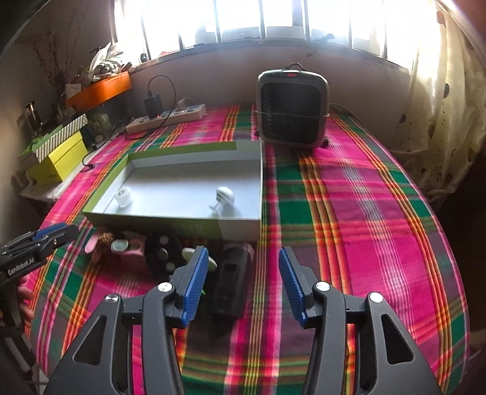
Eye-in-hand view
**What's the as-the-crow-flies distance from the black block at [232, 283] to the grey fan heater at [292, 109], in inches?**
9.9 in

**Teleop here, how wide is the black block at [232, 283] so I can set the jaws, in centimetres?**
2.5 cm

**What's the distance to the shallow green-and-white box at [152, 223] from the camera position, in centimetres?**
18.0 cm

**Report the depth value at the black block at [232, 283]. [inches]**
5.4 in

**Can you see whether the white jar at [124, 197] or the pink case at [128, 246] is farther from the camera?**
The white jar

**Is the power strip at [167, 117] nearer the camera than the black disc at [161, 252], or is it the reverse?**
The black disc

